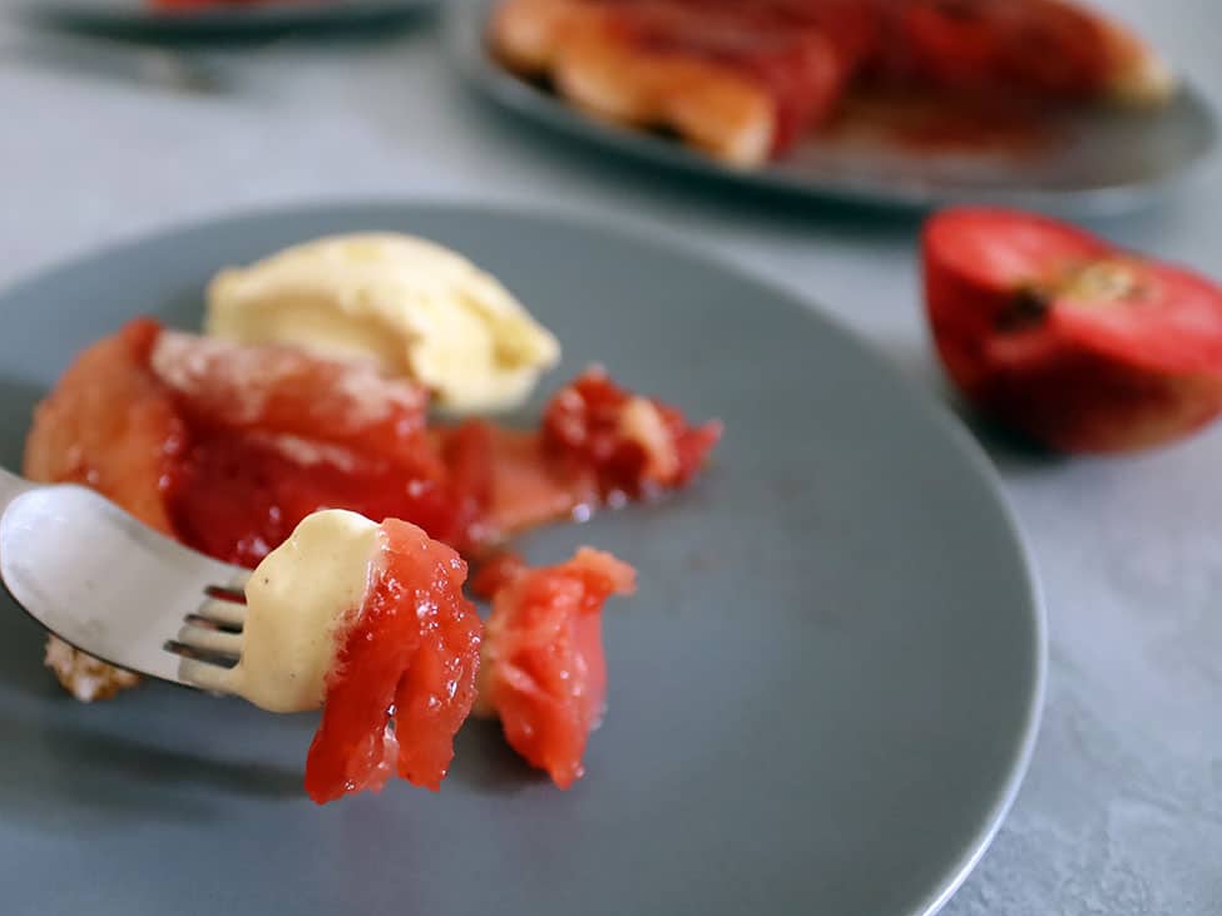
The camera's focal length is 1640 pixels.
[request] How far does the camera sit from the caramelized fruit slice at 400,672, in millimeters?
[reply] Around 223 millimeters
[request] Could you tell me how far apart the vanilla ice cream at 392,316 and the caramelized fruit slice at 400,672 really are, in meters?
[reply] Around 0.098 meters
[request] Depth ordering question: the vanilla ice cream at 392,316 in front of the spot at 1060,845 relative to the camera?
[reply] No
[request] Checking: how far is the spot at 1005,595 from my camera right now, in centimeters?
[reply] Around 26.2 centimeters
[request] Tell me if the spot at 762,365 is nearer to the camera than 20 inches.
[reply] Yes
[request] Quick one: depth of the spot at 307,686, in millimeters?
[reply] Around 227 millimeters
